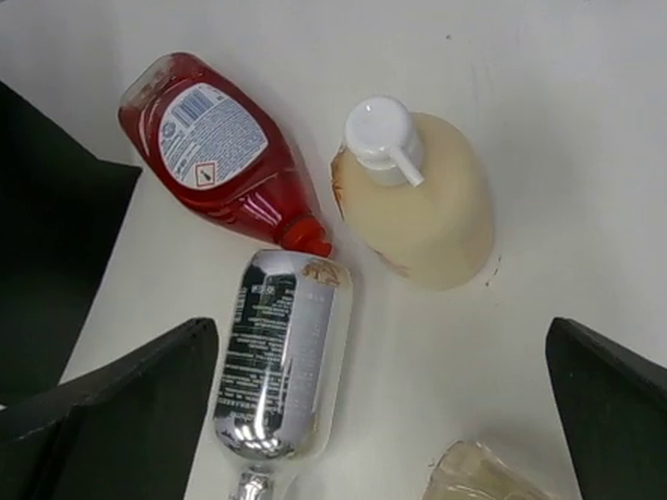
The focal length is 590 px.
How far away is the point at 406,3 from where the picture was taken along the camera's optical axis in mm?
469

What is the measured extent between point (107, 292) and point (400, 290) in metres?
0.239

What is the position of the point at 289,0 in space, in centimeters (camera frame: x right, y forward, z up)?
(-3.7, 50.8, 21.3)

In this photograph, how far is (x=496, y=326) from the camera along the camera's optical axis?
37.5cm

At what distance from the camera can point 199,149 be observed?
0.433 m

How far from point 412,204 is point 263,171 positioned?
15.9 centimetres

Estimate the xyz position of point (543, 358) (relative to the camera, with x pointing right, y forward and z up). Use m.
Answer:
(0.132, 0.360, -0.068)

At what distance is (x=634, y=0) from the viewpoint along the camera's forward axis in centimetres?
40.7

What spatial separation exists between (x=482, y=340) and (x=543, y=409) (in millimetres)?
56

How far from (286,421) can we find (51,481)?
0.882 ft

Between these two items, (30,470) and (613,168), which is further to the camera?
(613,168)

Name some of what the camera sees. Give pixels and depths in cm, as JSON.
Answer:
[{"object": "amber pump bottle", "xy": [418, 200], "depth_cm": 28.4}, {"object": "red squeeze bottle", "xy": [217, 153], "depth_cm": 42.8}, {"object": "silver tube", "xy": [278, 355], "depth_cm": 35.0}]

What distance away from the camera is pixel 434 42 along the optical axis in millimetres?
450

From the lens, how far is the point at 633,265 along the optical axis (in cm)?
35.8

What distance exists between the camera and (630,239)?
363mm

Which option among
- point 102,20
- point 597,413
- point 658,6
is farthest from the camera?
point 102,20

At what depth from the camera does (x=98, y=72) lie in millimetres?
554

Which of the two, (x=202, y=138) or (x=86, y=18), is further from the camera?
(x=86, y=18)
